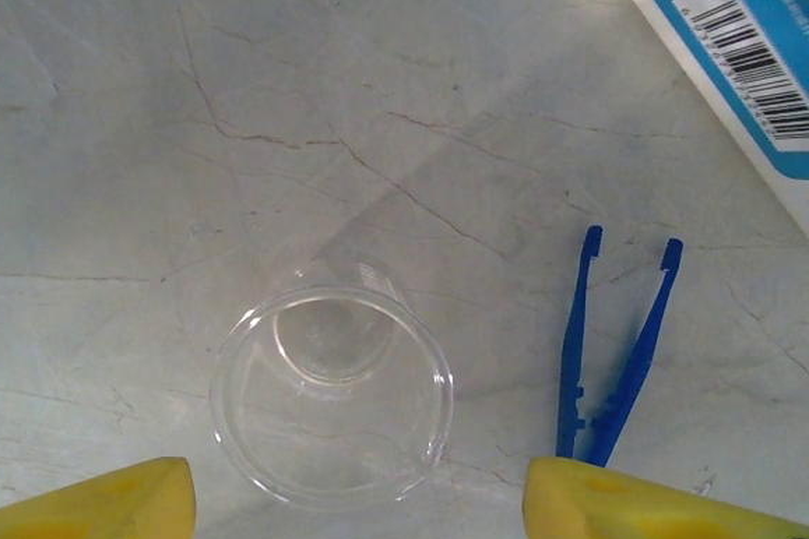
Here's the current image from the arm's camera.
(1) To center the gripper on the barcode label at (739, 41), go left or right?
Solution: Right.
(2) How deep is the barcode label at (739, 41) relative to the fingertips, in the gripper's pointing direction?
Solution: 2.5 inches.
